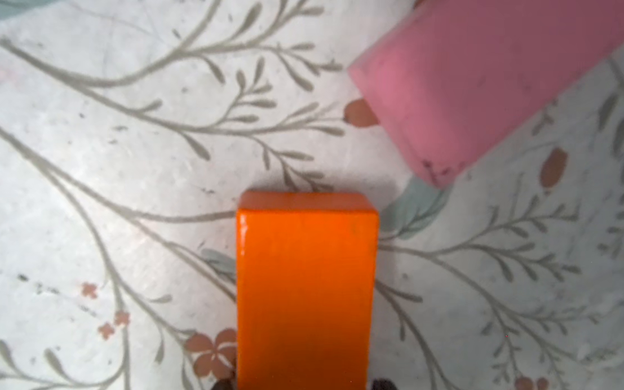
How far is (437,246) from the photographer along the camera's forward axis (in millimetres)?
96

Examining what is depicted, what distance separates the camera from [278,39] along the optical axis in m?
0.080

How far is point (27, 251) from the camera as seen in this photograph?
8.5cm

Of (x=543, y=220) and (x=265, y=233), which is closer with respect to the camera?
(x=265, y=233)

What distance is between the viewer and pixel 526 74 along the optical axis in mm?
73

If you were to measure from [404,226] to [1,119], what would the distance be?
0.092 metres

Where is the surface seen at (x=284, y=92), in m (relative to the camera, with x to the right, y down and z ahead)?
(-0.006, -0.021, 0.083)

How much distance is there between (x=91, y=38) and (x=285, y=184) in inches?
1.93

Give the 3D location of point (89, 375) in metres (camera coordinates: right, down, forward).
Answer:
(-0.055, 0.042, 0.095)

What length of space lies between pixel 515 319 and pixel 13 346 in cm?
12.7

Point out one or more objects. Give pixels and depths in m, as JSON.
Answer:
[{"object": "long orange bar", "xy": [305, 295], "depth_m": 0.078}, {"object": "pink block", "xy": [526, 17], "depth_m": 0.070}]

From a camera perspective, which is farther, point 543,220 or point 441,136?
point 543,220

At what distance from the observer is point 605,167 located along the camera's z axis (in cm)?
9.5

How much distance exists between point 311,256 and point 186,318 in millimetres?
39

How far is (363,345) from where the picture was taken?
0.269ft

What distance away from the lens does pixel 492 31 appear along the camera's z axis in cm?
7.0

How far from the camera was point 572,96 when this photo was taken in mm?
90
